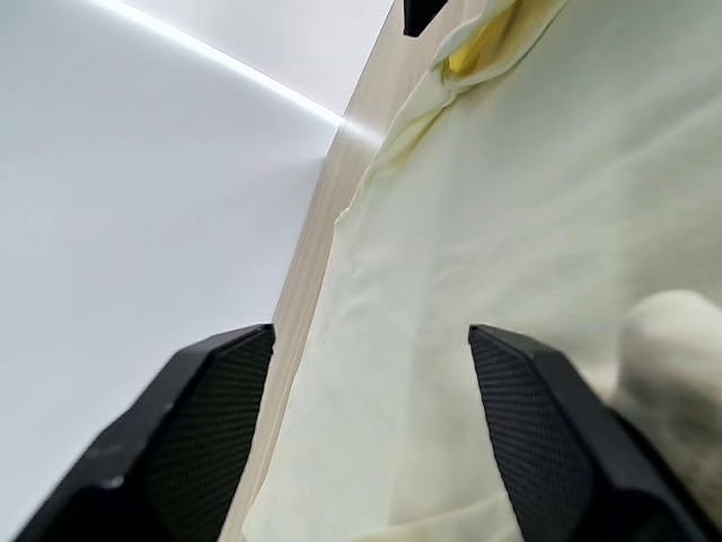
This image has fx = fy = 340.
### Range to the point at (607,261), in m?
0.110 m

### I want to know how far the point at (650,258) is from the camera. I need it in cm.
9.9 cm

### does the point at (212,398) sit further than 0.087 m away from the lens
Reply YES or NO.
NO

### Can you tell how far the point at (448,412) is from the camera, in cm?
15.3 cm

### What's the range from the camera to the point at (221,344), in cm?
7.5 cm

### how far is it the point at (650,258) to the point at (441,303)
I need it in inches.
3.8 in

